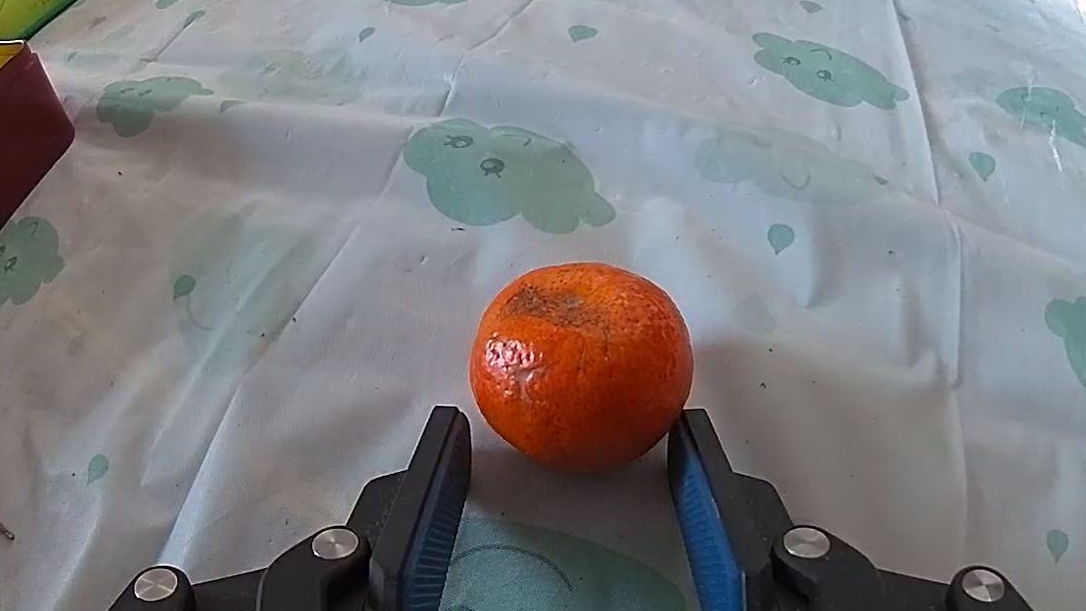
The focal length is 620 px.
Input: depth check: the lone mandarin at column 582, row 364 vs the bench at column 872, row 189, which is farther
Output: Farther: the bench
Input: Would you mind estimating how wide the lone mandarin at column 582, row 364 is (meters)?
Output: It measures about 0.041 m.
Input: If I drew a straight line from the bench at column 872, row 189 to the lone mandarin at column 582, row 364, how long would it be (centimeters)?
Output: 12.0 cm
